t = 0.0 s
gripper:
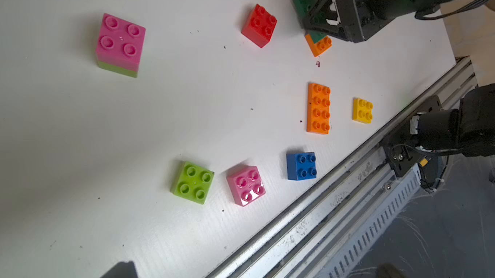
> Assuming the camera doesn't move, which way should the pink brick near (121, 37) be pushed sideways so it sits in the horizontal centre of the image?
Right.
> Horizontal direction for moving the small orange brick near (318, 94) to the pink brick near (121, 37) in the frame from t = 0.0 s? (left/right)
Left.
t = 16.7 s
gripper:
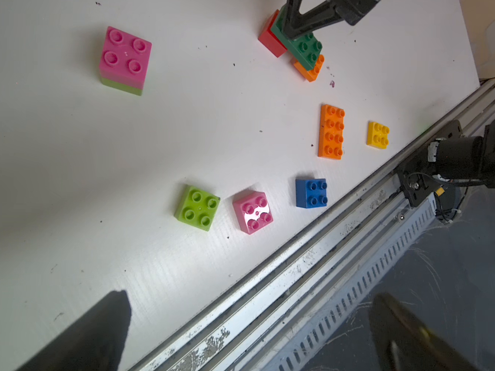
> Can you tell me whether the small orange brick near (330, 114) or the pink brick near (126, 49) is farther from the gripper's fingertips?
The small orange brick.
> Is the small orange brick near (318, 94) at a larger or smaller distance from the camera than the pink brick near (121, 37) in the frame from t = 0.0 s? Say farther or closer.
Farther.
